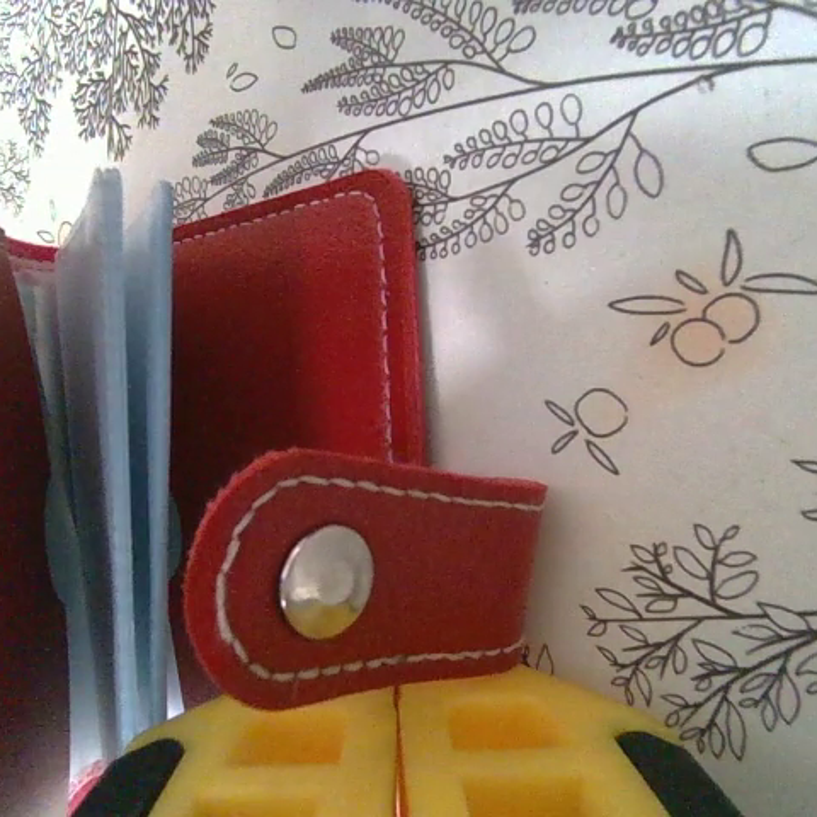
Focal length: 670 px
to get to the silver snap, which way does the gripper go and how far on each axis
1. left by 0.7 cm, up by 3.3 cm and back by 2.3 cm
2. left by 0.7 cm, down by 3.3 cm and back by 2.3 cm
1.
